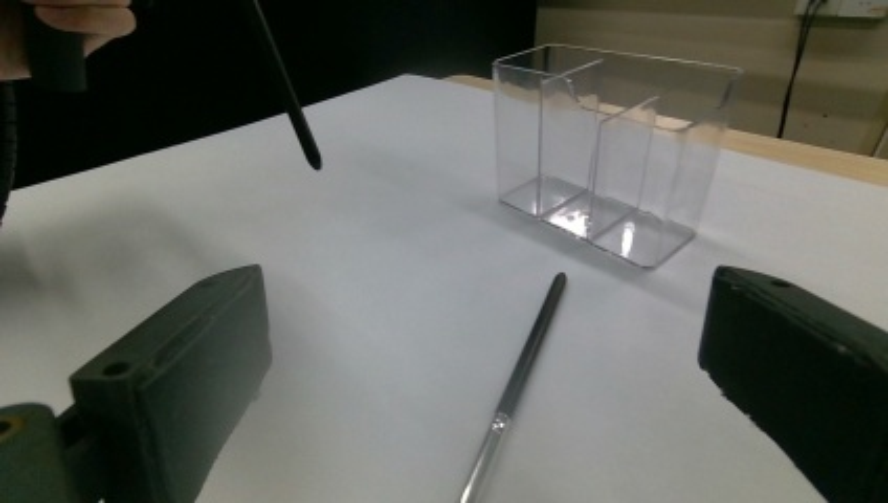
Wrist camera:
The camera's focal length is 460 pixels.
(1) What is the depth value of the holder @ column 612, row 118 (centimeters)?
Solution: 23.5 cm
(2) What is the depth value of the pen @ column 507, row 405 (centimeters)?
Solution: 19.4 cm
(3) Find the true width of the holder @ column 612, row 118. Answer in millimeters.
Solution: 131 mm
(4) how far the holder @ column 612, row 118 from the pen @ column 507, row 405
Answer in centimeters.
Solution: 15.3 cm
